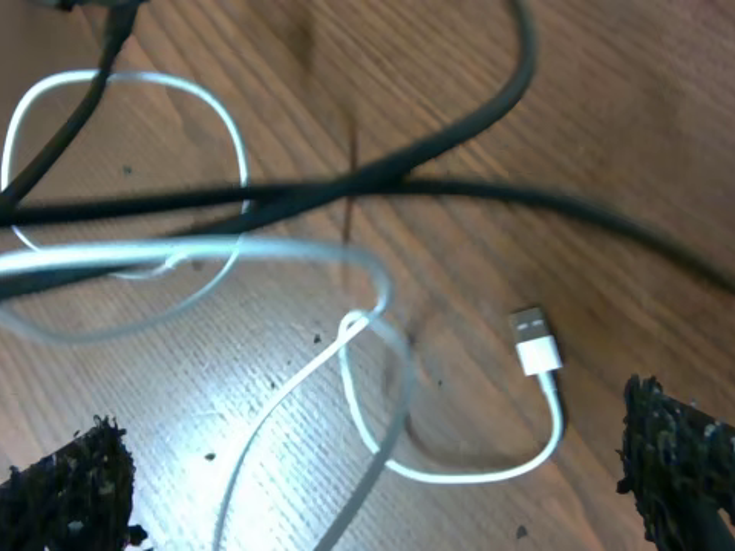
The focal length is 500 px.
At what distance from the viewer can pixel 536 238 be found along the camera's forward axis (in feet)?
0.70

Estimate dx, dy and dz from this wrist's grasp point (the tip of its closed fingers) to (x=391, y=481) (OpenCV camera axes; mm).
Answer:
(13, 55, 121)

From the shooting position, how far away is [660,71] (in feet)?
0.68

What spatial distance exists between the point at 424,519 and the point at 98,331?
0.19 meters

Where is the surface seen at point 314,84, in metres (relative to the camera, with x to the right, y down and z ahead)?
(-0.026, -0.095, 0.246)

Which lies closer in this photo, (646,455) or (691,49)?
(646,455)

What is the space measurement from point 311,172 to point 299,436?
125mm

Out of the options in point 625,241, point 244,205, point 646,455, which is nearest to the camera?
point 646,455

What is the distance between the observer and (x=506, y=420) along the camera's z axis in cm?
20.7

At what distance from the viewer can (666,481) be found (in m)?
0.07

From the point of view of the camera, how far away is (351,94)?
240 mm

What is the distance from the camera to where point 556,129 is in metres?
0.22

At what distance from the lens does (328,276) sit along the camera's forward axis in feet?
0.76

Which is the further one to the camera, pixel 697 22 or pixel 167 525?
pixel 167 525

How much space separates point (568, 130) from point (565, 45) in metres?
0.04

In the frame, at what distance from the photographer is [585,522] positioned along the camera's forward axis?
0.20m

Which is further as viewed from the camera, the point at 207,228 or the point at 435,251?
the point at 207,228

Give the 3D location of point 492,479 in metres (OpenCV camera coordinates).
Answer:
(0.052, 0.084, 0.206)

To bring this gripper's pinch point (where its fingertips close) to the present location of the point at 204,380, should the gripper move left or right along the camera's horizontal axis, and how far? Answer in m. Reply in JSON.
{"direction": "left", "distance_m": 0.078}

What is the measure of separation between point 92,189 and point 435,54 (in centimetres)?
19.7

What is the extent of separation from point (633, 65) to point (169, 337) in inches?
9.76

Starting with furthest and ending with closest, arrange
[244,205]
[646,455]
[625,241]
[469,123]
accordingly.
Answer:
[244,205], [469,123], [625,241], [646,455]

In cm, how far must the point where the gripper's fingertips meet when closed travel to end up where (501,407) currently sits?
12.9

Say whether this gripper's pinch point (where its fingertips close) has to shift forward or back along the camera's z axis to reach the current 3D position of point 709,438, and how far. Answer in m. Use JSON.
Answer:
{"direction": "back", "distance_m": 0.020}

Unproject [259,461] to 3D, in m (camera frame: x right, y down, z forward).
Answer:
(-0.050, 0.087, 0.231)

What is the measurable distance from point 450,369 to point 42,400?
22.0cm

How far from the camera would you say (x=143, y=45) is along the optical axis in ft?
0.90
